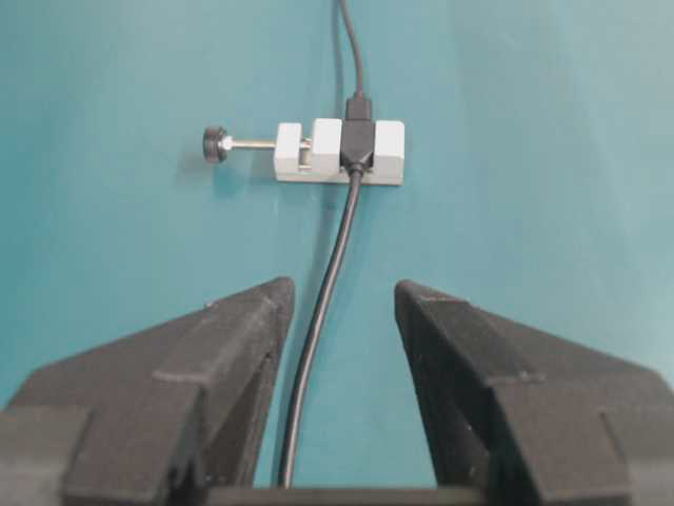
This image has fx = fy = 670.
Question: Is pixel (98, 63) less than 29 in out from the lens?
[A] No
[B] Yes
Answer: [B] Yes

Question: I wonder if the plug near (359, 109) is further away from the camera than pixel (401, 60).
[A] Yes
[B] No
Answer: [B] No

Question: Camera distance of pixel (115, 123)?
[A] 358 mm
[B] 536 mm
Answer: [A] 358 mm

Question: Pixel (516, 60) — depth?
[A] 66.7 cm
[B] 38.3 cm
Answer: [B] 38.3 cm

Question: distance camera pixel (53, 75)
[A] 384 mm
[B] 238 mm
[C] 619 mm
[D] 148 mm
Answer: [A] 384 mm

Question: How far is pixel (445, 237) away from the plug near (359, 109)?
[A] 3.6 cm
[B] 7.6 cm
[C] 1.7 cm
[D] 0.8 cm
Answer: [B] 7.6 cm

